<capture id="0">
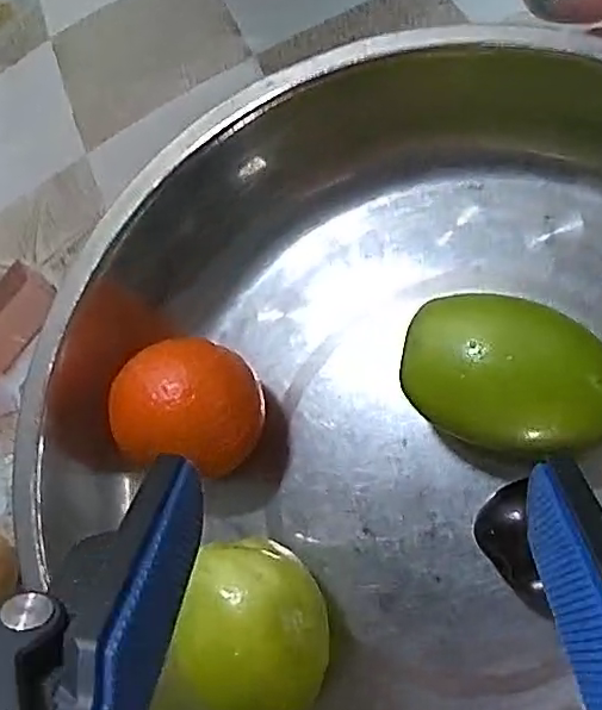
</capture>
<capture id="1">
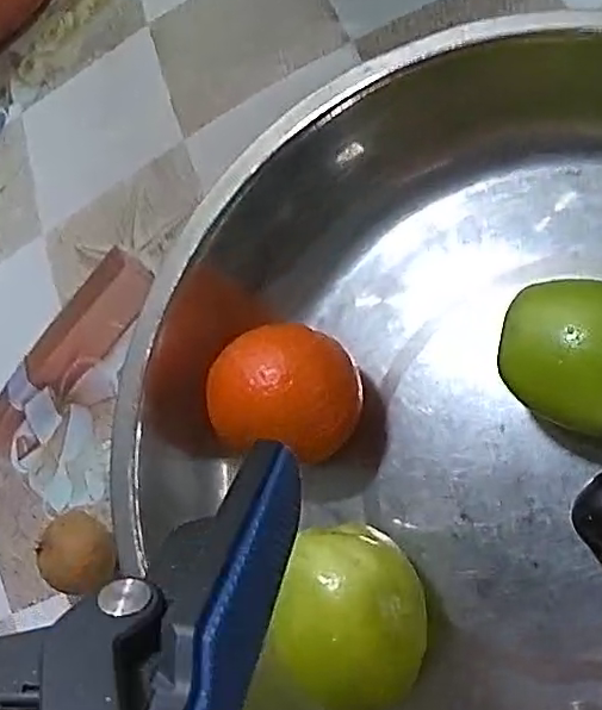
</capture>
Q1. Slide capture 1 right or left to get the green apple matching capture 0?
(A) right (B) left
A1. B

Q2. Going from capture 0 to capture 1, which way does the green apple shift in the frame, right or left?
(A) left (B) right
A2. B

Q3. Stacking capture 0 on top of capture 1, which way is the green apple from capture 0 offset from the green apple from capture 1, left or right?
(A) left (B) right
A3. A

